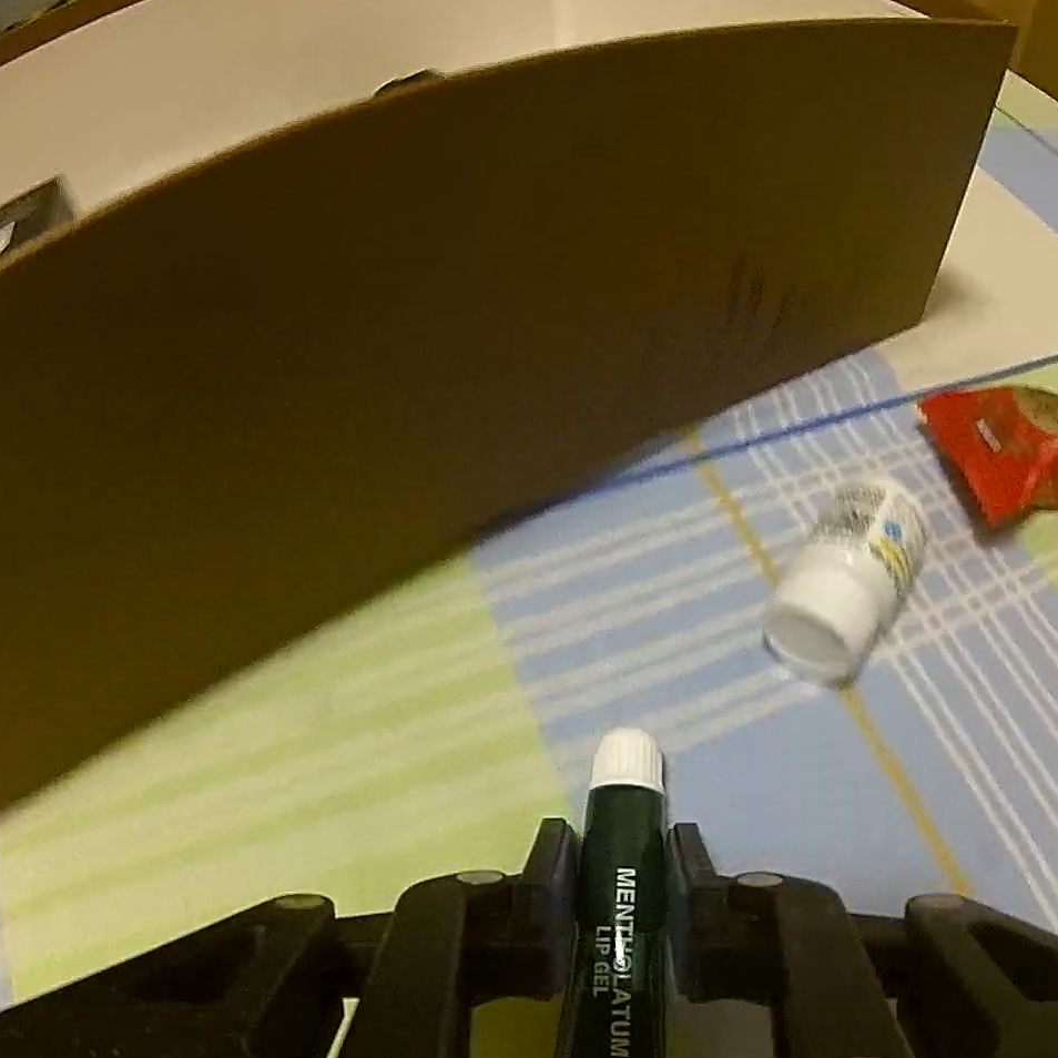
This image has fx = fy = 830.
**The small white bottle wider than 0.046 m?**
no

**which way does the small white bottle need to move to get to the brown cardboard box at (39, 506)? left or right?**
left

**Pretend the robot grabs the small white bottle and brings it to the red snack wrapper. Does the gripper carry it left or right in the frame?**
right

